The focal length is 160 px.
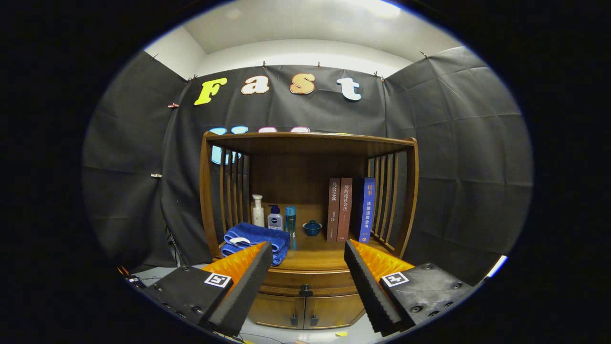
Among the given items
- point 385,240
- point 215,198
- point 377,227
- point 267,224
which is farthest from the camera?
point 215,198

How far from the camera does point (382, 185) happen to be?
0.53 metres

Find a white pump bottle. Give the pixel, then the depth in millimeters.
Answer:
(258, 210), 555 millimeters

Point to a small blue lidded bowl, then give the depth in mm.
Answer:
(312, 227), 568 mm

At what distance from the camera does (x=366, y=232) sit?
0.49 meters

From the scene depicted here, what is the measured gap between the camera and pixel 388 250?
1.331 feet

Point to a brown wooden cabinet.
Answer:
(309, 143)

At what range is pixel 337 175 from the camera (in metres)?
0.69

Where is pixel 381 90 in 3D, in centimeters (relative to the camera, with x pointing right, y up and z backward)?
(60.5, 84.4, -100.7)

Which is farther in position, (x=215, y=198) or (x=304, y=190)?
(x=215, y=198)

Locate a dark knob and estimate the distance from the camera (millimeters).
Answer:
[306, 290], 312 millimeters

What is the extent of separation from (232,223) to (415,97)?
138.8 centimetres

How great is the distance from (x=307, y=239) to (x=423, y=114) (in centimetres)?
110.7

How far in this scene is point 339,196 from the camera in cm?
51.8

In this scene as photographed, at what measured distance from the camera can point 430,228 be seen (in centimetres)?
67.4

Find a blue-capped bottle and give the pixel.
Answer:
(275, 217)

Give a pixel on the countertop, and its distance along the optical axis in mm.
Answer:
(319, 258), 404 mm

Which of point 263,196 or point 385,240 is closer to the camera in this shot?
point 385,240

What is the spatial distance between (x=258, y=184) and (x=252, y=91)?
33.74 inches

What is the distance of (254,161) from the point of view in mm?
686

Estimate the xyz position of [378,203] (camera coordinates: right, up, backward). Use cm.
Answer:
(25.7, -10.7, -52.8)

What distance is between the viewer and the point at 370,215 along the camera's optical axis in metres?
0.49

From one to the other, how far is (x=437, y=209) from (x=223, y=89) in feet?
5.95
